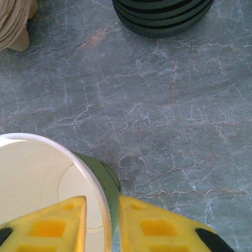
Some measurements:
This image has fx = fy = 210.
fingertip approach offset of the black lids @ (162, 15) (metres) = 0.104
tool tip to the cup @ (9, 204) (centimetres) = 7.2
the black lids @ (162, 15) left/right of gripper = right
